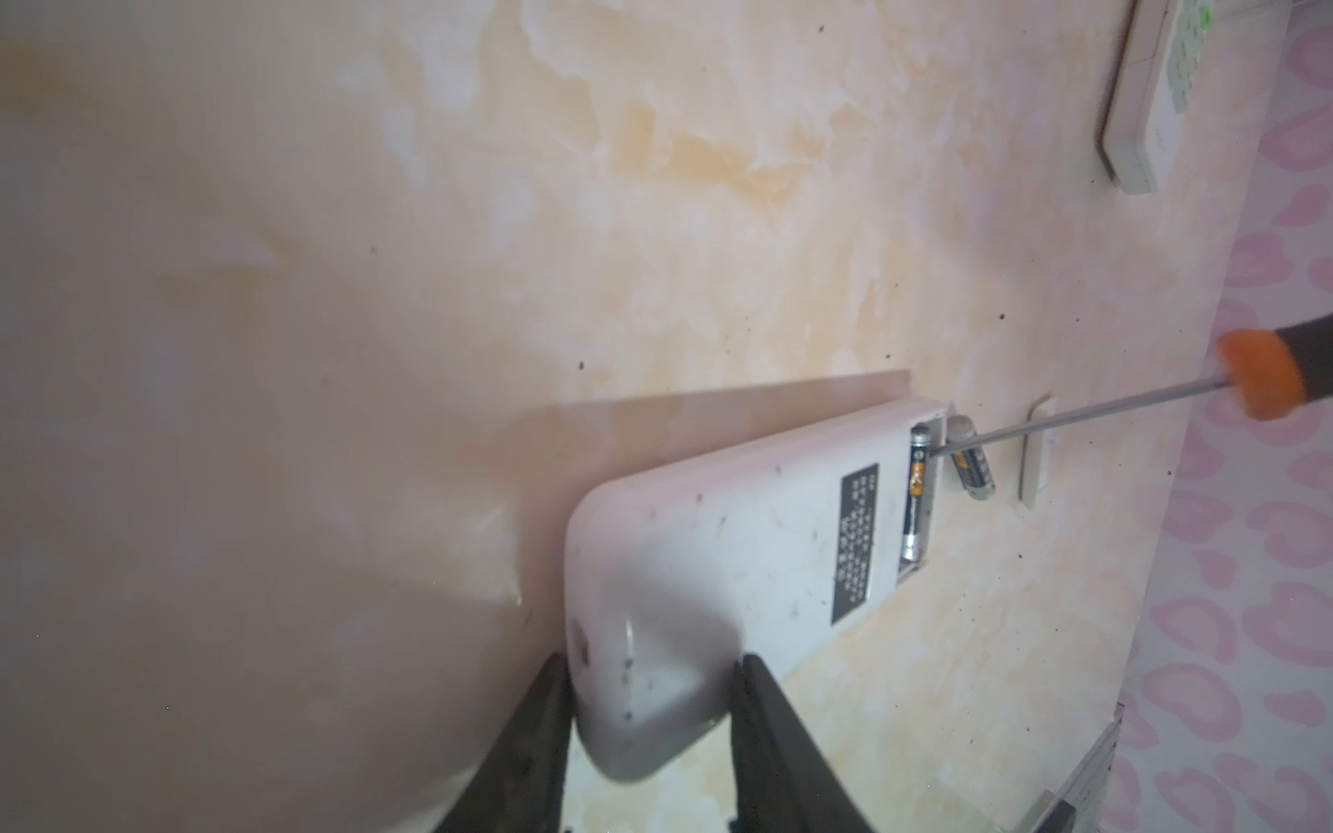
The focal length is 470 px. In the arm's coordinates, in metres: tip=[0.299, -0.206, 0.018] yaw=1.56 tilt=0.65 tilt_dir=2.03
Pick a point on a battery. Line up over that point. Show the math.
Battery: pixel (914, 542)
Where the gripper would land: (644, 686)
Offset right in the image ≈ 0.092 m
Offset up in the image ≈ 0.006 m
Image right, in the arm's axes = (cos(yaw), sin(yaw)) = (cos(1.56), sin(1.56)) = (0.011, 1.000)
Image up, in the arm's axes = (-sin(yaw), cos(yaw)) = (-1.000, 0.011)
Move = offset right * image right + offset up * image up = 0.092 * (0.011, 1.000) + 0.006 * (-1.000, 0.011) = (-0.005, 0.092) m
New position = tip + move = (0.299, -0.206) + (-0.005, 0.092) = (0.294, -0.114) m
Length of the move = sqrt((-0.005)^2 + 0.092^2) = 0.092 m
Lined up before moving (within 0.02 m)? 0.092 >= 0.02, so no
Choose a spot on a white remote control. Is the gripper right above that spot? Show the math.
White remote control: pixel (1145, 123)
Where the gripper would land: (644, 686)
Offset right in the image ≈ 0.252 m
Offset up in the image ≈ 0.145 m
Image right, in the arm's axes = (cos(yaw), sin(yaw)) = (cos(1.56), sin(1.56)) = (0.011, 1.000)
Image up, in the arm's axes = (-sin(yaw), cos(yaw)) = (-1.000, 0.011)
Move = offset right * image right + offset up * image up = 0.252 * (0.011, 1.000) + 0.145 * (-1.000, 0.011) = (-0.142, 0.254) m
New position = tip + move = (0.299, -0.206) + (-0.142, 0.254) = (0.157, 0.048) m
Length of the move = sqrt((-0.142)^2 + 0.254^2) = 0.291 m
Lined up (within 0.02 m)? 0.291 >= 0.02, so no
